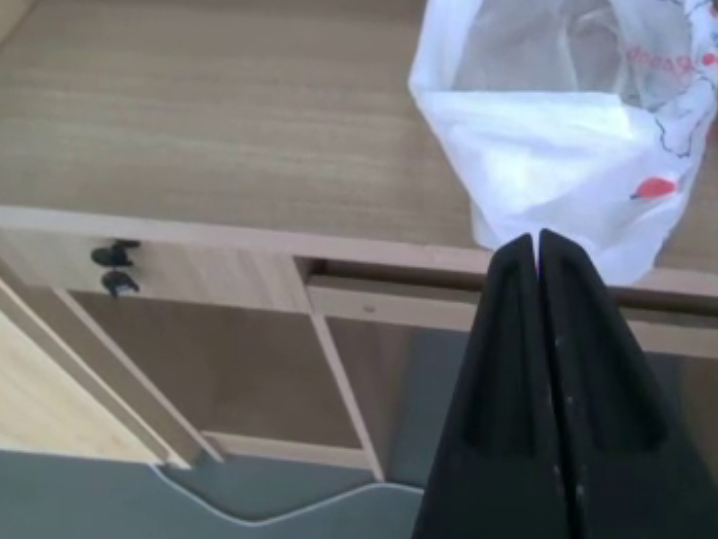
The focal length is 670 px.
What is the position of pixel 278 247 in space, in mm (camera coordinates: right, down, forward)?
(-56, -15, 501)

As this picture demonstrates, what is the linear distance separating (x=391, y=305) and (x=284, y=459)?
601mm

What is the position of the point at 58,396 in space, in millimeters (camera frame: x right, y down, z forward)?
(-347, 150, 850)

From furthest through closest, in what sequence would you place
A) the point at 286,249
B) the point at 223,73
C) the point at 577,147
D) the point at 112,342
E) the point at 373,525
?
1. the point at 373,525
2. the point at 112,342
3. the point at 223,73
4. the point at 286,249
5. the point at 577,147

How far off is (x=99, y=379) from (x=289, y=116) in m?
0.441

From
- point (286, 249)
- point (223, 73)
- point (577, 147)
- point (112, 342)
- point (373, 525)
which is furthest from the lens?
point (373, 525)

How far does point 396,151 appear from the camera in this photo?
0.516 metres

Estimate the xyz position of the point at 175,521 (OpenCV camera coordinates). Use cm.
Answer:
(-27.0, 37.9, 105.5)

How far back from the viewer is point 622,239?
41.4 cm

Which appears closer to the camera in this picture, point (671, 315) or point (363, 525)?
point (671, 315)

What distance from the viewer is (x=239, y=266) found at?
56.0 centimetres

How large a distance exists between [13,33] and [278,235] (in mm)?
349

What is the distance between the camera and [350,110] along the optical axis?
54.9 centimetres

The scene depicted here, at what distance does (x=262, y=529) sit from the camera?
1.028 m

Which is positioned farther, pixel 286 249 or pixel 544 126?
pixel 286 249

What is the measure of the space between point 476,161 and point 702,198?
185 millimetres

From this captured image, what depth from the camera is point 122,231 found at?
52.3cm

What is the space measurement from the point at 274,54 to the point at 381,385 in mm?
497

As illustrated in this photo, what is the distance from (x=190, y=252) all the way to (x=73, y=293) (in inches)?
8.29

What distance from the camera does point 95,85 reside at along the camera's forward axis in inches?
23.64

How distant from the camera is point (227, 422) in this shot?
39.90 inches

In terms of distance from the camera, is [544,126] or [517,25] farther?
[517,25]

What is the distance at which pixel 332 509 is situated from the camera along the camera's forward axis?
1032 millimetres
